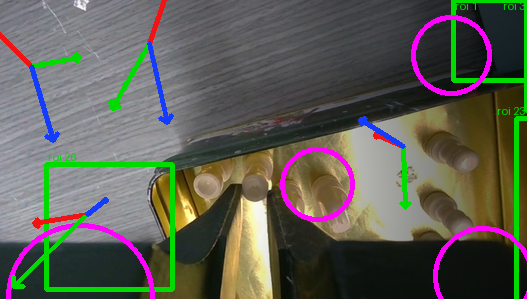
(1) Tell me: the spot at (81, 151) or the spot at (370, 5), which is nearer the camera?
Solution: the spot at (370, 5)
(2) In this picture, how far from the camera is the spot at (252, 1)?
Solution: about 16.2 cm
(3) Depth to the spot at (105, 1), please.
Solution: about 16.4 cm
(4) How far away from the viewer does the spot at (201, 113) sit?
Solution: about 17.8 cm
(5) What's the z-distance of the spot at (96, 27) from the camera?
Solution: about 16.7 cm
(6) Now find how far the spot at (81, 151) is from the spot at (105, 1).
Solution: about 8.5 cm
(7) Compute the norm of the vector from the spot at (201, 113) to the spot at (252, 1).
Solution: about 6.4 cm
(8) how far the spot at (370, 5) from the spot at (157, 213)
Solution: about 14.1 cm
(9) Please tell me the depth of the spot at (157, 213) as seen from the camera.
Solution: about 13.4 cm
